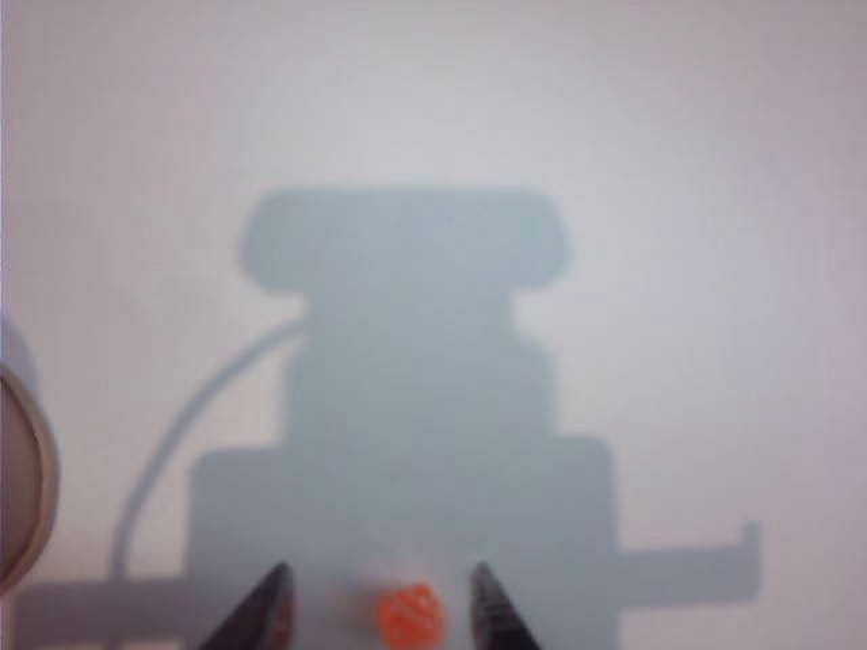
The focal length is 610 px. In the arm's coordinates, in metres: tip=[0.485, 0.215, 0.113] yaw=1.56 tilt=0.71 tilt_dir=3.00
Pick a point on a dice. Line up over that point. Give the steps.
Dice: pixel (408, 615)
Where the gripper would land: (381, 505)
Error right in the picture ≈ 0.007 m
Error up in the picture ≈ -0.025 m
Picture right, in the arm's axes = (cos(yaw), sin(yaw)) = (cos(1.56), sin(1.56)) = (0.011, 1.000)
Picture up, in the arm's axes = (-sin(yaw), cos(yaw)) = (-1.000, 0.011)
Move = error right · picture right + error up · picture up = 0.007 · (0.011, 1.000) + (-0.025) · (-1.000, 0.011) = (0.025, 0.007) m
New position = tip + move = (0.485, 0.215) + (0.025, 0.007) = (0.510, 0.222) m
Length of the move = √(0.025² + 0.007²) = 0.026 m
Lined up to begin with (within 0.02 m)? 0.026 ≥ 0.02, so no
